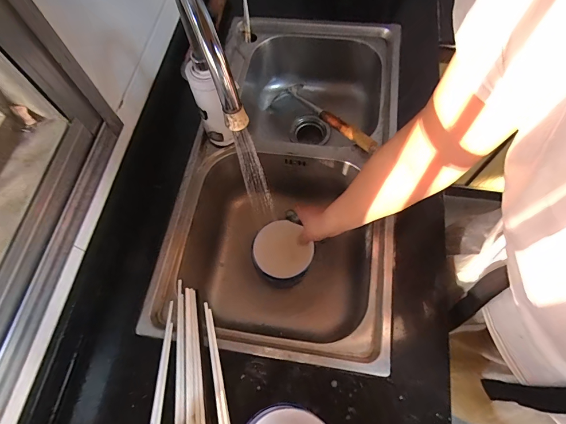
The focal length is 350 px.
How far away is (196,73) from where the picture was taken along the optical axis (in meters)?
0.541

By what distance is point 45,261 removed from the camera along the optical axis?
0.486m

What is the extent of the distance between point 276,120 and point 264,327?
21.10 inches

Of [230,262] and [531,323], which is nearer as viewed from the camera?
[531,323]

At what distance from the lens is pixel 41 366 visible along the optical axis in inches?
19.31

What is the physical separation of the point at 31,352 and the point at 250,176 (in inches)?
15.40

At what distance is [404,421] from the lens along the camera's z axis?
48.1cm

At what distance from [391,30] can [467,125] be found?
0.545 meters

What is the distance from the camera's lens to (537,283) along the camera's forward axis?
30.9 cm

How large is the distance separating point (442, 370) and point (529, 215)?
1.007 feet

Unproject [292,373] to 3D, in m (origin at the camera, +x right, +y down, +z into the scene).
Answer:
(0.014, 0.240, 0.511)

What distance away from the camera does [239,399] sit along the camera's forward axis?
0.497 m

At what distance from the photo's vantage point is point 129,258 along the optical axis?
637mm

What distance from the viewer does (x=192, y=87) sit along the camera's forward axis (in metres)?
0.561

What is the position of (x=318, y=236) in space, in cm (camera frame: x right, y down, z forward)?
(6.6, 4.6, 64.5)

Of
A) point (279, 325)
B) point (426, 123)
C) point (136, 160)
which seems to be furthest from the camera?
point (279, 325)

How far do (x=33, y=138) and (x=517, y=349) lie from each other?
0.811 metres

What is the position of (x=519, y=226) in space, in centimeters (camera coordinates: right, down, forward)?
(21.5, 1.3, 31.3)

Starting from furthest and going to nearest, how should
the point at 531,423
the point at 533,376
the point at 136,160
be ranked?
the point at 136,160
the point at 531,423
the point at 533,376

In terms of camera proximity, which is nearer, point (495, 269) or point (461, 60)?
point (461, 60)

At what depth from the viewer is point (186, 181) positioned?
0.655m

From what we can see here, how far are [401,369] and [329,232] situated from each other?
247mm
